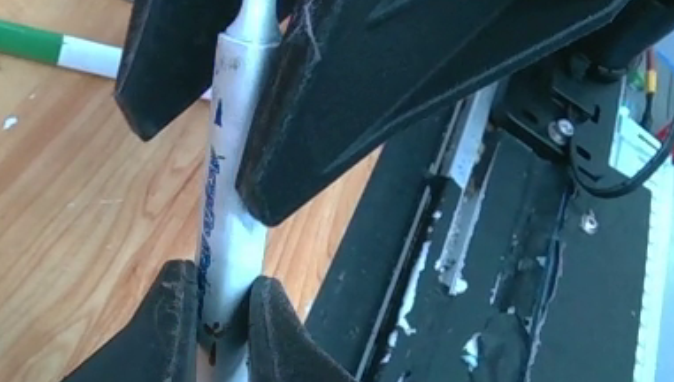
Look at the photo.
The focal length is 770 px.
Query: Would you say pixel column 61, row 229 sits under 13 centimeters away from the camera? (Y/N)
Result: N
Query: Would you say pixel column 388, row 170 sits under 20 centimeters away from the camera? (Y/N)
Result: N
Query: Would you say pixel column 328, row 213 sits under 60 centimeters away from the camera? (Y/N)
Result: Y
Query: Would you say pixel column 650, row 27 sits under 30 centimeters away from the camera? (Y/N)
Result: N
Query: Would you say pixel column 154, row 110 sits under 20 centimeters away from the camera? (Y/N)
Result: Y
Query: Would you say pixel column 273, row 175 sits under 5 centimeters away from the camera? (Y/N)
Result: N
